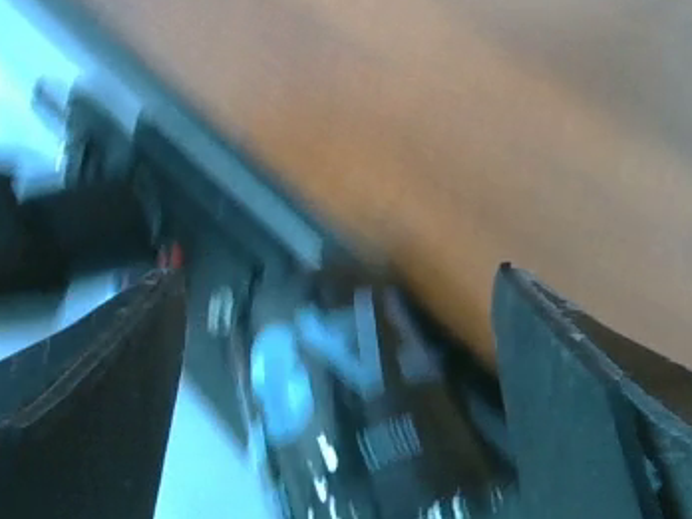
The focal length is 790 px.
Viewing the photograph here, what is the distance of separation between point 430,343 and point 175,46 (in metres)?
0.203

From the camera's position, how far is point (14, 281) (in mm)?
355

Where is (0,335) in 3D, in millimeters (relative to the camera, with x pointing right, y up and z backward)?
(-160, -35, -366)

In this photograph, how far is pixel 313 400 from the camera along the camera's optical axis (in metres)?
0.268

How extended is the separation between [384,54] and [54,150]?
1.118 ft

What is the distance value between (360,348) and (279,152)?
0.371 ft

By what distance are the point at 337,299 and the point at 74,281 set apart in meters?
0.169

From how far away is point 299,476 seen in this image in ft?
0.877

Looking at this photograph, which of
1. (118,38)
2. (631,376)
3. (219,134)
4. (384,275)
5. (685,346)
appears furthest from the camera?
(118,38)

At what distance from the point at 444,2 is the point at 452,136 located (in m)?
0.045

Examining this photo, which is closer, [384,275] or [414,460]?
[414,460]

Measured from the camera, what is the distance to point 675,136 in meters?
0.208

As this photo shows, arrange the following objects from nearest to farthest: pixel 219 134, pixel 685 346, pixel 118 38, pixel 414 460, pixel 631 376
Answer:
pixel 631 376
pixel 685 346
pixel 414 460
pixel 219 134
pixel 118 38

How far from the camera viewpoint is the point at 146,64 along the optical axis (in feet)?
1.363

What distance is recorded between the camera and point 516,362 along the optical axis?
13.0 cm

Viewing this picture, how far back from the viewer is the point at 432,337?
30.2 cm

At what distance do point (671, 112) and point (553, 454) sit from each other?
0.132 m

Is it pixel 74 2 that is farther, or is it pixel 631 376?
pixel 74 2

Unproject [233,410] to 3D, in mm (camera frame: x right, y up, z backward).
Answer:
(-60, -80, -425)

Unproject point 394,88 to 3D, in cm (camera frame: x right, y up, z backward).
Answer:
(1.8, 6.2, -28.2)

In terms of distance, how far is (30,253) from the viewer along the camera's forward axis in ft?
1.196

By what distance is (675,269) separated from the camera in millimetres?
219

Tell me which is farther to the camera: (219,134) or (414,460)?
(219,134)
